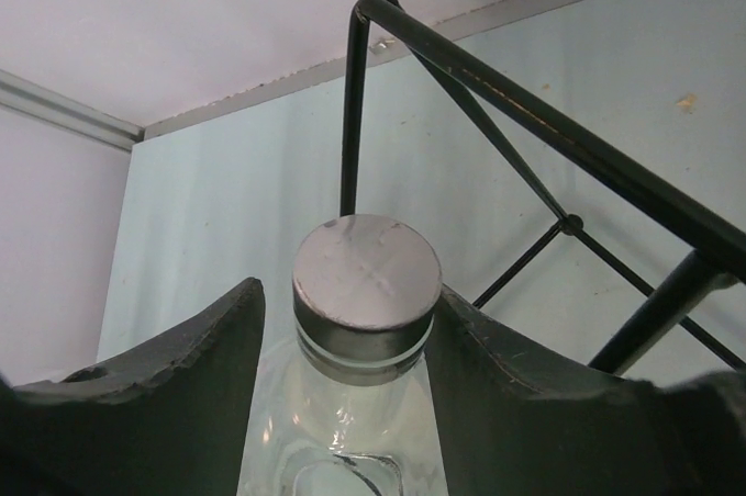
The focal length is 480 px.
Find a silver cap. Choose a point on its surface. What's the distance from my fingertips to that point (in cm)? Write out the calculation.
Where the fingertips would meet: at (340, 290), depth ≈ 14.9 cm
Silver cap: at (366, 268), depth ≈ 10.2 cm
Forward = object depth − fingertip depth = 10.2 − 14.9 = -4.7 cm
Right of the fingertips ≈ 0.6 cm
Down from the fingertips ≈ -1.0 cm
Straight-line distance = √(forward² + right² + down²) = √((-4.7)² + 0.6² + (-1.0)²) = 4.8 cm
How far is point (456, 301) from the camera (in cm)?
11.8
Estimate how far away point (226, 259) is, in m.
0.434
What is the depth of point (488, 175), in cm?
30.1
